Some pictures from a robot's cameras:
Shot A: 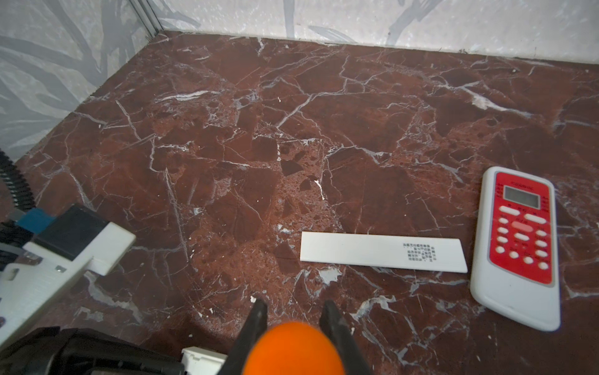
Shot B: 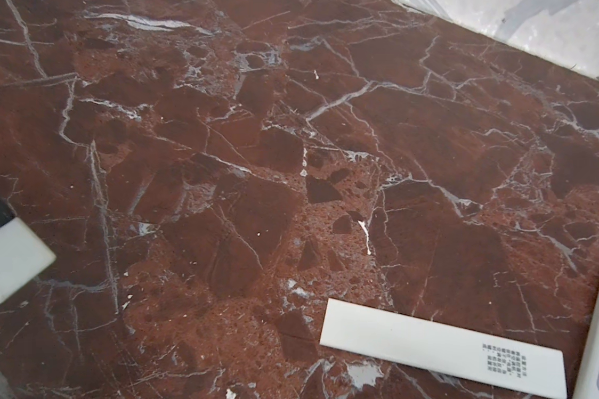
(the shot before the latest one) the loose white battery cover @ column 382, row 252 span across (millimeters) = 29
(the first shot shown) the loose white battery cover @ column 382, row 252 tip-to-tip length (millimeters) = 152
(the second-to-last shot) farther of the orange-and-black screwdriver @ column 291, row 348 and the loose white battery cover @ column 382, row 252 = loose white battery cover
